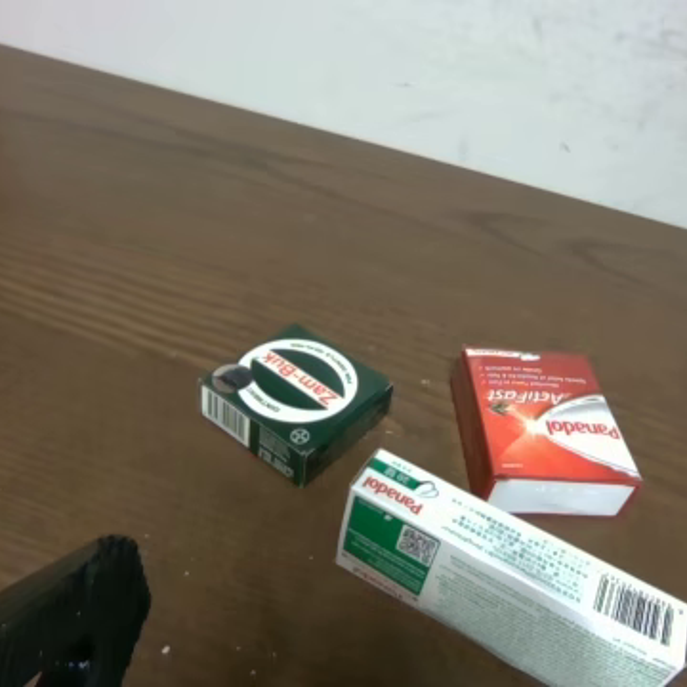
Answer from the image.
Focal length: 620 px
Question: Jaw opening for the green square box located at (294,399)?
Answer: 6.5 cm

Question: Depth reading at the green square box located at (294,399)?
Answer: 27.9 cm

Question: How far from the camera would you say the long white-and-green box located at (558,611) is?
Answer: 20.0 cm

